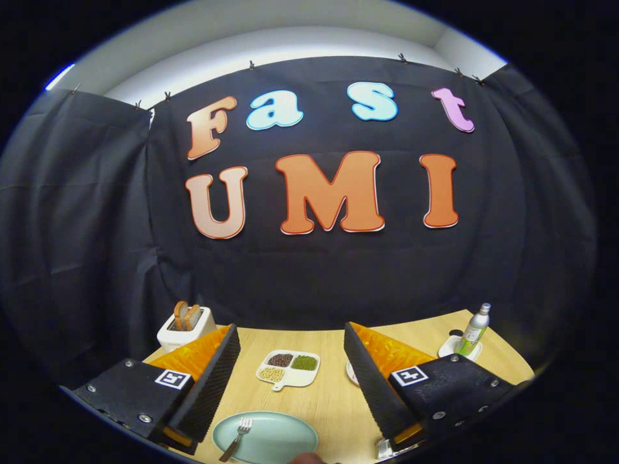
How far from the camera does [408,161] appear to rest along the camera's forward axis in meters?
0.661

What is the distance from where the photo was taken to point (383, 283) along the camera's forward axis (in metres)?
0.745

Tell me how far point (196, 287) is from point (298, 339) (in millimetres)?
581

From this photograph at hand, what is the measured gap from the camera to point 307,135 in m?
0.689

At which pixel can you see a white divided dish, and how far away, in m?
(288, 368), 0.480 m

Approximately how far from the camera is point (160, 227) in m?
0.848

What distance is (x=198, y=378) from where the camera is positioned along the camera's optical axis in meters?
0.064

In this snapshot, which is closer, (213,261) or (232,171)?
(232,171)

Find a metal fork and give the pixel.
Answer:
(242, 430)

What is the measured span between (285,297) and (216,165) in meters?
0.674

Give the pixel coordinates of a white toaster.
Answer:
(175, 339)

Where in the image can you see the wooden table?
(334,400)

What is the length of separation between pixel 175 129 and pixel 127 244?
675 millimetres

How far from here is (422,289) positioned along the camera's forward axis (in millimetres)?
730

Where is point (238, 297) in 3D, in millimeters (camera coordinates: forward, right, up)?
(857, -313, -333)

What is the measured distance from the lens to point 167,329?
432 mm

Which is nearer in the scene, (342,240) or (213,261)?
(342,240)

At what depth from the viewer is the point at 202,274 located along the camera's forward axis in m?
0.864

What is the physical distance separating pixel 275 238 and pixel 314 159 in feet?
1.171

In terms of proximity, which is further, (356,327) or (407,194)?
(407,194)

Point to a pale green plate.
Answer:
[276, 441]

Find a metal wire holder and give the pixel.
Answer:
(387, 448)

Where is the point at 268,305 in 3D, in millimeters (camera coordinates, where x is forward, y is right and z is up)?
(837, -171, -361)
